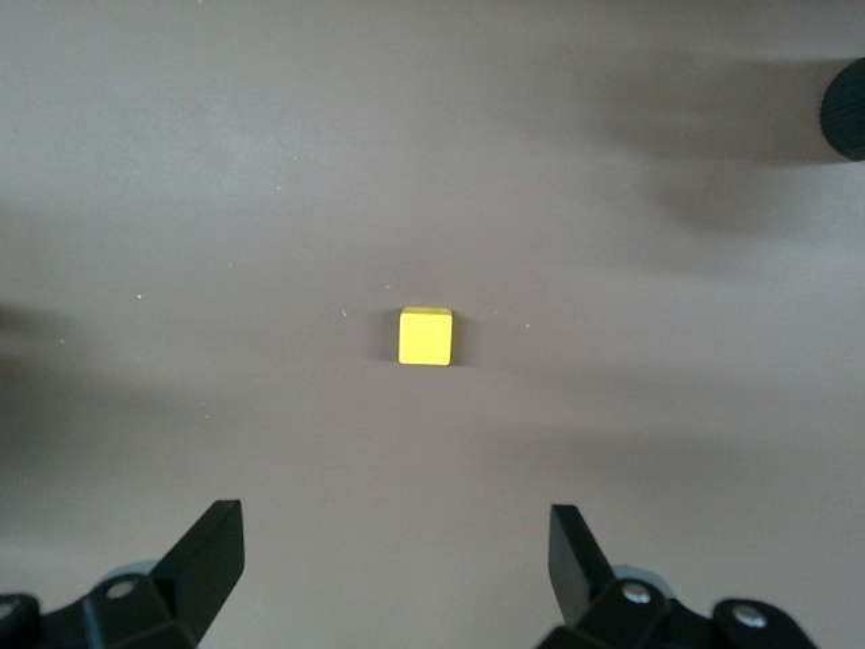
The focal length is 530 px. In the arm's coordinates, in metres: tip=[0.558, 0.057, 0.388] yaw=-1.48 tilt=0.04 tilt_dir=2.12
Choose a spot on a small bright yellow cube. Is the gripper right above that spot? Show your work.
Small bright yellow cube: pixel (425, 327)
Spot straight below the gripper: (434, 341)
Offset right in the image ≈ -0.009 m
Offset up in the image ≈ 0.014 m
Image right, in the arm's axes = (cos(yaw), sin(yaw)) = (cos(-1.48), sin(-1.48)) = (0.091, -0.996)
Image up, in the arm's axes = (-sin(yaw), cos(yaw)) = (0.996, 0.091)
Move = offset right × image right + offset up × image up = -0.009 × (0.091, -0.996) + 0.014 × (0.996, 0.091) = (0.013, 0.010) m
Target = tip + move = (0.558, 0.057) + (0.013, 0.010) = (0.571, 0.067) m
Length of the move = √(0.013² + 0.010²) = 0.016 m
Lined up (within 0.02 m)? 0.016 < 0.02, so yes
